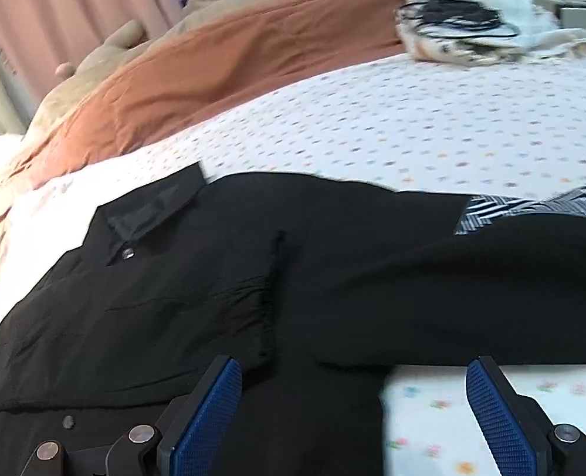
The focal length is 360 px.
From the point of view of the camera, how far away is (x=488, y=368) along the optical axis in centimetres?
8.4

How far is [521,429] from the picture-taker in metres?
0.058

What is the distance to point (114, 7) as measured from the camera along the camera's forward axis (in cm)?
115.1

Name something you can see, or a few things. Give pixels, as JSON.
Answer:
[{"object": "sheet", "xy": [475, 120]}]

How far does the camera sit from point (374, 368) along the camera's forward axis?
0.194 m

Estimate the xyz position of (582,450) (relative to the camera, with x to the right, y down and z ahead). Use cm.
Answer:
(5.6, 4.2, 4.6)

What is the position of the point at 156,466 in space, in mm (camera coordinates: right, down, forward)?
(-30, 45, 61)

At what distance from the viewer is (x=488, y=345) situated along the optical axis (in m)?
0.168

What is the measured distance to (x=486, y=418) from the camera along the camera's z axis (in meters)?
0.077

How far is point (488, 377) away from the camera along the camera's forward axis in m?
0.081

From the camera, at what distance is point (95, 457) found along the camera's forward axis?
6.4cm
